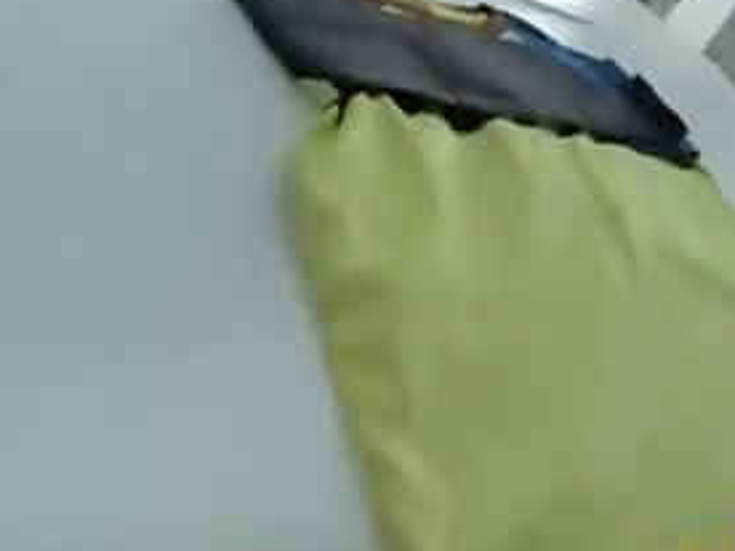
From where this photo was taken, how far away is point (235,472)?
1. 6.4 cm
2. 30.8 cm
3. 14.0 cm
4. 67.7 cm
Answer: 3
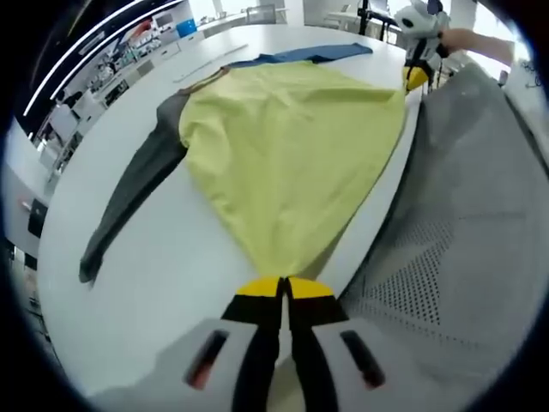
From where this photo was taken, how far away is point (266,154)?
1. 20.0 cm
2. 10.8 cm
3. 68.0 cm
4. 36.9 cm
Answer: 1
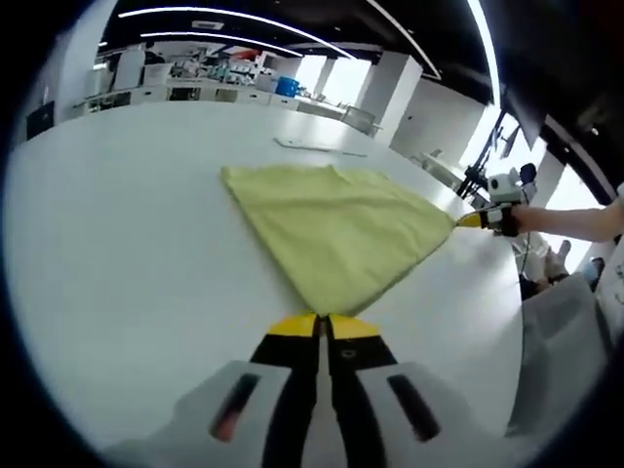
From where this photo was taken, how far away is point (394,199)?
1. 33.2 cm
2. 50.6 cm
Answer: 1
